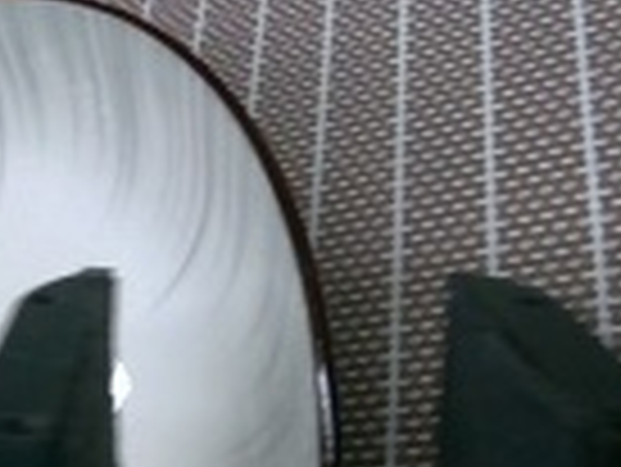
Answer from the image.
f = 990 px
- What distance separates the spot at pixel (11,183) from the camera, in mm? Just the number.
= 163
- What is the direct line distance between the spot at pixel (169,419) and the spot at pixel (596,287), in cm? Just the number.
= 5.6
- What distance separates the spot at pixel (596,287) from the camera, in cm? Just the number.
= 12.3
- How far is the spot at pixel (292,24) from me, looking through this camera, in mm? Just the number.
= 170
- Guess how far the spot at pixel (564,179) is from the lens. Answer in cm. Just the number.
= 13.3
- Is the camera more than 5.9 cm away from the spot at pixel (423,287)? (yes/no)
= Yes.
